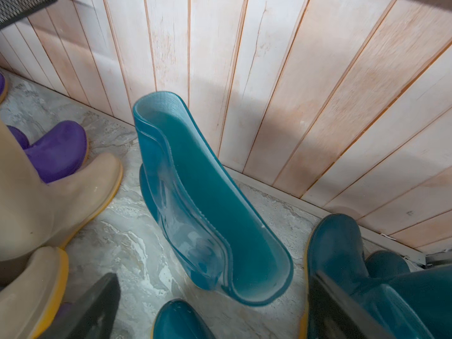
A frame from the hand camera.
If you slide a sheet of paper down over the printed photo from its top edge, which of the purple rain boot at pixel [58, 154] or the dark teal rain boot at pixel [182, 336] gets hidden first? The purple rain boot.
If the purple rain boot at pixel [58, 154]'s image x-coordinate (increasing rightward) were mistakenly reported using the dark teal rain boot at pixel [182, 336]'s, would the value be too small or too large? Too large.
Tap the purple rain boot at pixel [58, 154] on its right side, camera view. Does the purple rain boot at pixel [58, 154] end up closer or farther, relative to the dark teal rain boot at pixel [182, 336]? Farther.
